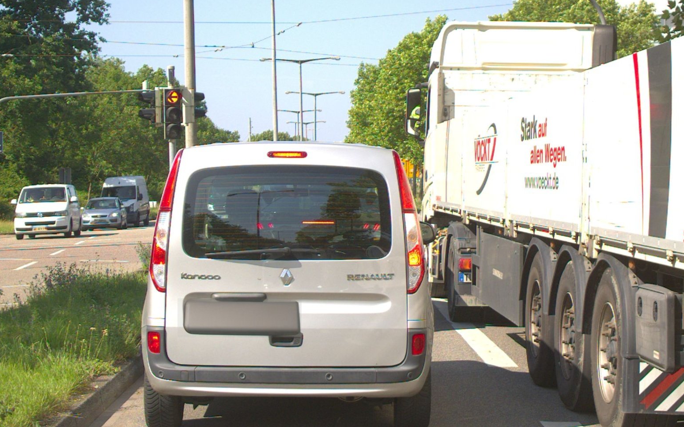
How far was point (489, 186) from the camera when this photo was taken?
14.9m

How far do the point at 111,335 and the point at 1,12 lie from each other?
2583 inches

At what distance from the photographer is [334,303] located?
8.77 metres

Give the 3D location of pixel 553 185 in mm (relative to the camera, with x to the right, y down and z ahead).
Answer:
(1530, -203, 11003)

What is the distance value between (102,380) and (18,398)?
5.88ft

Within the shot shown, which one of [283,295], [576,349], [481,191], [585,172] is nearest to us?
[283,295]

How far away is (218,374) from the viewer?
28.7 ft

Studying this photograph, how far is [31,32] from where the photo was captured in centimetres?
7875

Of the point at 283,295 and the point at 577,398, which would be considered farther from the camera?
the point at 577,398

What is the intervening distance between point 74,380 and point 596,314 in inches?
134

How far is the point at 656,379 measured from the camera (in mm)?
8341

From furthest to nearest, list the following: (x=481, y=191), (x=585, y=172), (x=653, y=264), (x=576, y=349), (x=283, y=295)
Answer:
(x=481, y=191), (x=576, y=349), (x=585, y=172), (x=283, y=295), (x=653, y=264)

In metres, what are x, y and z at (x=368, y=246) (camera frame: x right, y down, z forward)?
(0.15, 0.19, 8.84)

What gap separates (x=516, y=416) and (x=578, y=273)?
105cm

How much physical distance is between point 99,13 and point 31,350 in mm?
68847

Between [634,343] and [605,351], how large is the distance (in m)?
0.85

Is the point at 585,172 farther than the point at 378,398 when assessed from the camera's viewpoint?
Yes

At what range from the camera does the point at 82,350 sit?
1192 cm

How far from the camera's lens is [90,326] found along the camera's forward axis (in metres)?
13.2

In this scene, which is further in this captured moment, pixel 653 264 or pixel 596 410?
pixel 596 410

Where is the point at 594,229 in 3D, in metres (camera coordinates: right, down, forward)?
(1.56, 0.10, 9.42)

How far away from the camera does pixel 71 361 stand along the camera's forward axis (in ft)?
33.4

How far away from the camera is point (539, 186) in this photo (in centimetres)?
1168
